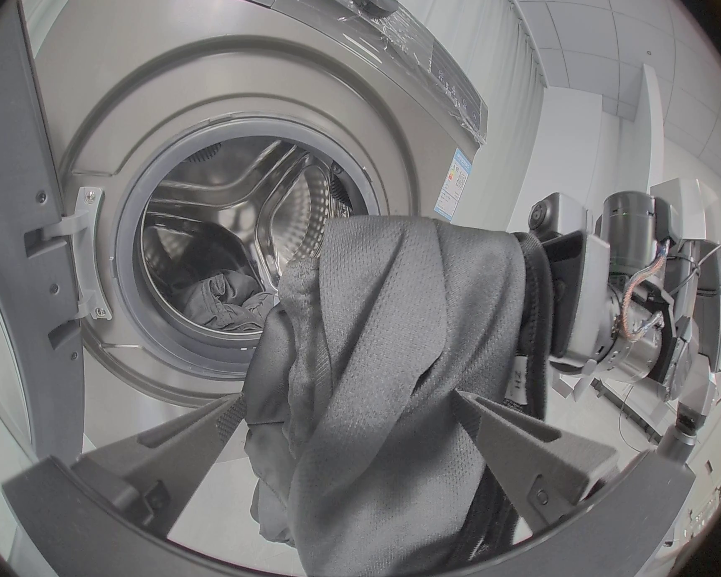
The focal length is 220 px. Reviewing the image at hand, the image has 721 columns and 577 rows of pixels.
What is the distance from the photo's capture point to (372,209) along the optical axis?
26.2cm

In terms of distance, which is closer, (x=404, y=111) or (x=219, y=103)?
(x=219, y=103)

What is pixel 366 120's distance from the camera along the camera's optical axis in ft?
0.658

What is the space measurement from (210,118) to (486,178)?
173.4cm

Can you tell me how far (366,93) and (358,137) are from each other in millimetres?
49

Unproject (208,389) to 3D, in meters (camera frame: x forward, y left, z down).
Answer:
(0.242, 0.208, 0.142)

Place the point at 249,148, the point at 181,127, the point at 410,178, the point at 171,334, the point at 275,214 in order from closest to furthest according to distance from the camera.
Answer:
the point at 181,127
the point at 171,334
the point at 410,178
the point at 249,148
the point at 275,214

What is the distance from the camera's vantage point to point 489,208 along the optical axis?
5.203 ft

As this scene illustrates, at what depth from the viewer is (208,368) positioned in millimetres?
233

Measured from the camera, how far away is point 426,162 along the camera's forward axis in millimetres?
272

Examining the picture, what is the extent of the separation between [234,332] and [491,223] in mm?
2091

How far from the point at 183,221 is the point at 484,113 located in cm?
61.2

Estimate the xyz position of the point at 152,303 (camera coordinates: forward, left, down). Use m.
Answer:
(0.186, 0.240, 0.019)

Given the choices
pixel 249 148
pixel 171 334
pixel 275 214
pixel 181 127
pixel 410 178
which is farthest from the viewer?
pixel 275 214

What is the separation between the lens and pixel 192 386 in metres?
0.225

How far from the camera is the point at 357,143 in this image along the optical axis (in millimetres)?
213

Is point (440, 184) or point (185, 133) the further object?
point (440, 184)

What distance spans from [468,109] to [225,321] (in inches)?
20.24

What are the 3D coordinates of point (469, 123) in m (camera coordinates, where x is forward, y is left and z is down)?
(0.267, -0.173, -0.254)

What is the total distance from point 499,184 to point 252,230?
193.8 centimetres

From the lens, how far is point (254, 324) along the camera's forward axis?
14.03 inches

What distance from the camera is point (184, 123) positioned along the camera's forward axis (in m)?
0.112

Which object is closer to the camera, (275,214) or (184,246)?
(184,246)
